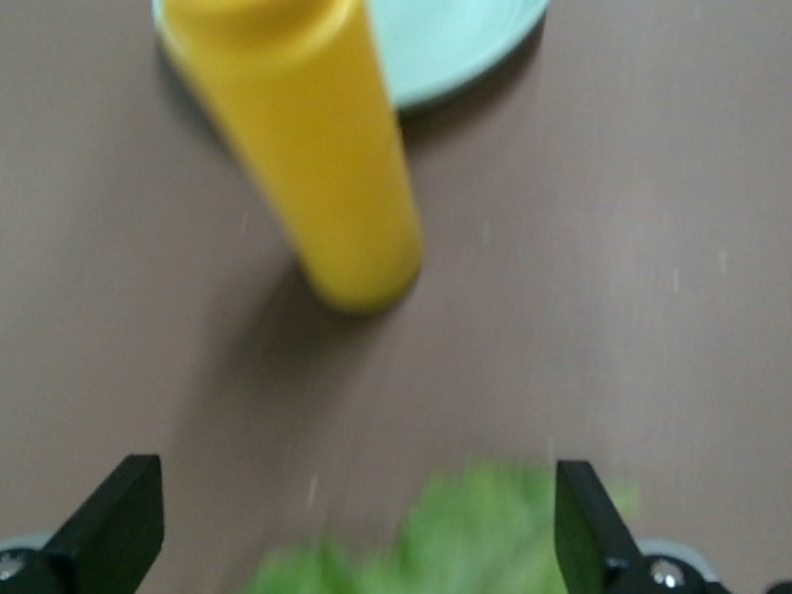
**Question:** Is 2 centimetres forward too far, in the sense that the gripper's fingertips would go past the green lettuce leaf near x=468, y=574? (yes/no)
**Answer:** No.

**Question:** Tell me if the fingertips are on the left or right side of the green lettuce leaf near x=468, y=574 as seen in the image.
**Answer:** Left.

